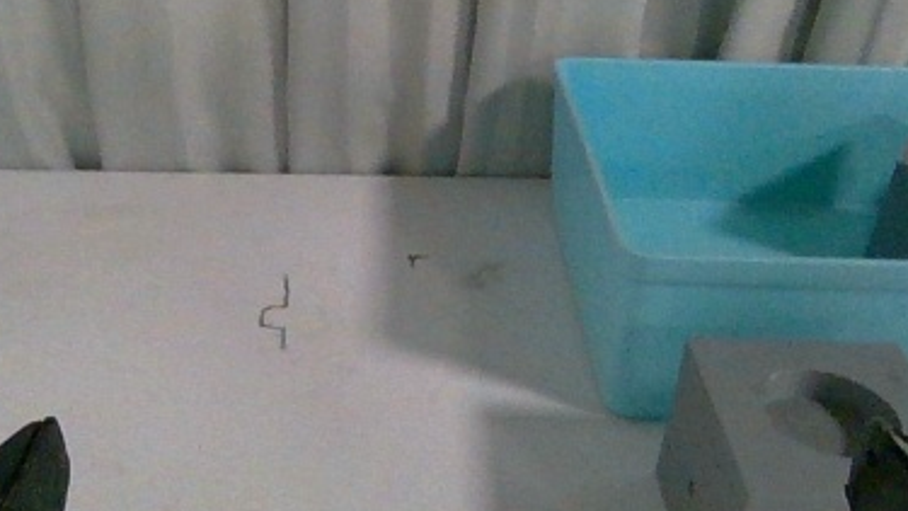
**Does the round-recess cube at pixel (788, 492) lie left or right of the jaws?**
right

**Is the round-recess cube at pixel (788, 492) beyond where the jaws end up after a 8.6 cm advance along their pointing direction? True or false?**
true

